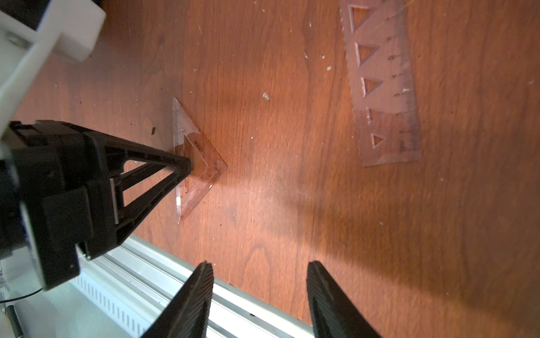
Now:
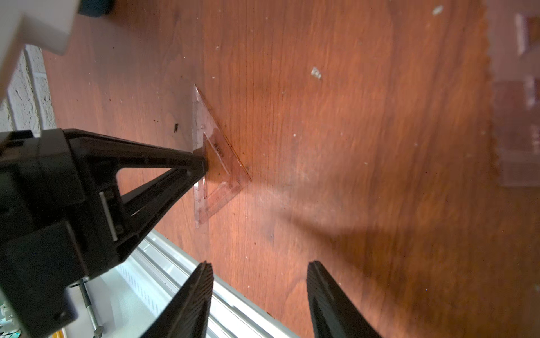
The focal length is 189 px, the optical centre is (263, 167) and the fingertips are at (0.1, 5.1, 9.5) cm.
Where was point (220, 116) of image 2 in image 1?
[196, 122]
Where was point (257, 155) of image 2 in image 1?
[224, 152]
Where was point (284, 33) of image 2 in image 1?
[245, 67]
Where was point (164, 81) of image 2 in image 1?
[144, 91]
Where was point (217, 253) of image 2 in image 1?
[187, 240]
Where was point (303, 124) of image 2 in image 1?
[258, 130]
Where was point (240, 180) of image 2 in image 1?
[218, 168]
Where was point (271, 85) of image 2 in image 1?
[236, 101]
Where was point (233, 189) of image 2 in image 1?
[211, 178]
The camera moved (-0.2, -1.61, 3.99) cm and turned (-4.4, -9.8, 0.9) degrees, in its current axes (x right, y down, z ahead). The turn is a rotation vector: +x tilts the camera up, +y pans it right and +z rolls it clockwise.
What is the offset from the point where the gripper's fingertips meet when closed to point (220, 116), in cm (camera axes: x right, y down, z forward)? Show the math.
Same point in image 1: (196, 122)
Lens distortion: small
Without the rotation = (196, 122) rotated by (4.4, 9.8, -0.9) degrees = (229, 110)
Shift in x = 229 - 220 = 9 px, too small to triangulate
Depth ≈ 13.6 cm
Right of the camera ≈ -3.1 cm
Down from the camera ≈ -3.4 cm
From the fingertips = (right, down, depth) - fingertips = (-3.1, -3.4, 13.6) - (0.1, 5.1, 9.5) = (-3.2, -8.5, 4.1) cm
Between the fingers? no
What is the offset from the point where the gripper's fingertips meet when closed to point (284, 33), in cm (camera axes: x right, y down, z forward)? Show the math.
Same point in image 1: (245, 67)
Lens distortion: small, but non-square pixels can throw off triangulation
Depth ≈ 10.0 cm
Right of the camera ≈ 1.1 cm
Down from the camera ≈ -6.6 cm
From the fingertips = (right, down, depth) - fingertips = (1.1, -6.6, 10.0) - (0.1, 5.1, 9.5) = (1.0, -11.7, 0.5) cm
Between the fingers? no
